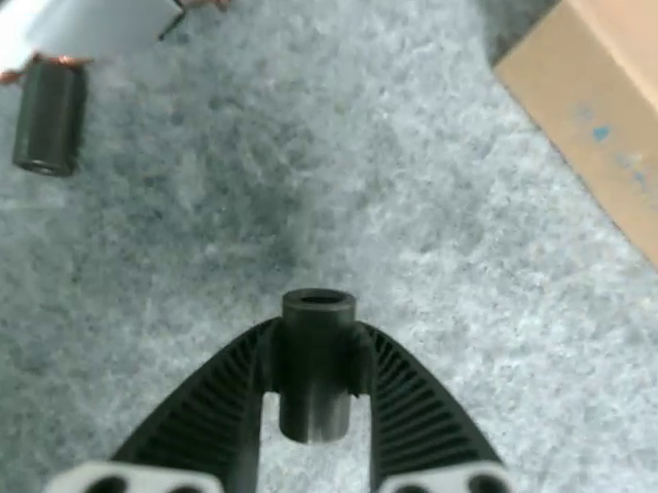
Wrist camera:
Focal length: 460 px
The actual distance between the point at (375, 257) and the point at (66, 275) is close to 4.3 inches.
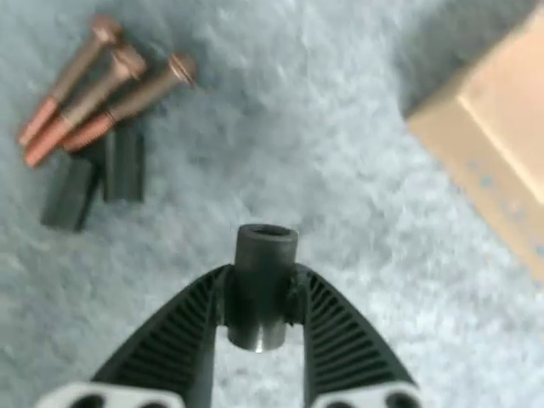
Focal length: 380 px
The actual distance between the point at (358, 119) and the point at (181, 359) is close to 6.2 inches.
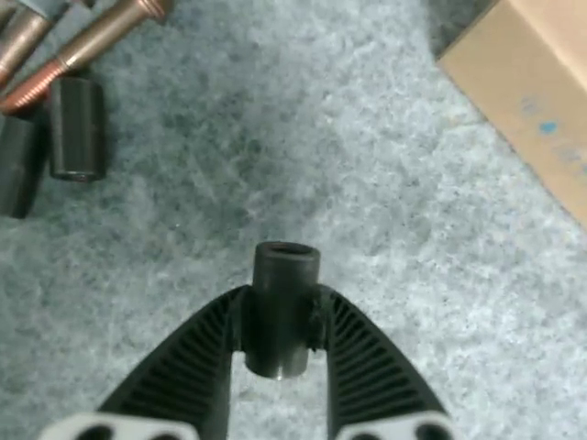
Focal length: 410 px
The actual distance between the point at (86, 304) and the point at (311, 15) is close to 5.7 inches.
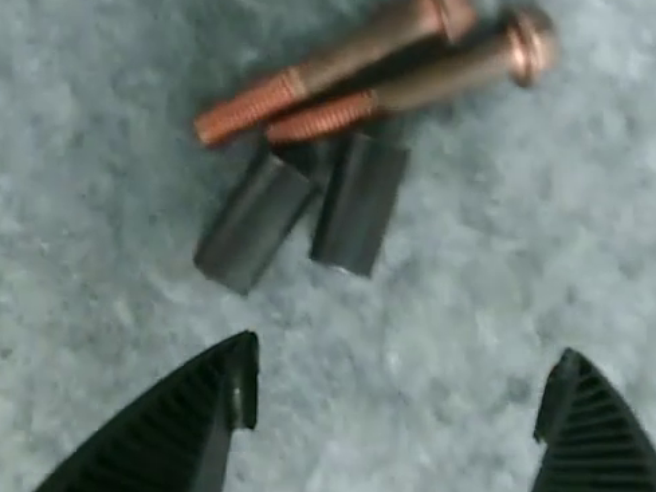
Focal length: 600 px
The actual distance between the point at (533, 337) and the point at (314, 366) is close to 2.4 inches.
